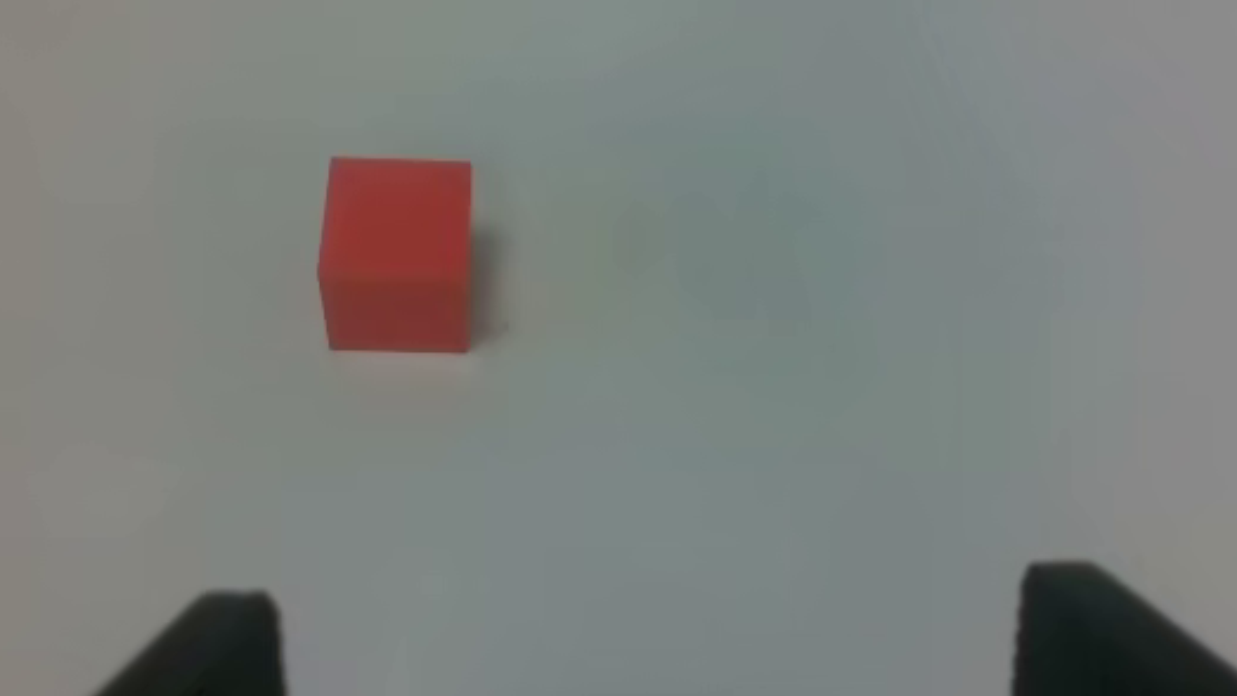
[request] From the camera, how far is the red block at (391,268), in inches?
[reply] 15 inches
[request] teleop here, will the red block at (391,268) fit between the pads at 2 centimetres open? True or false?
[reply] false
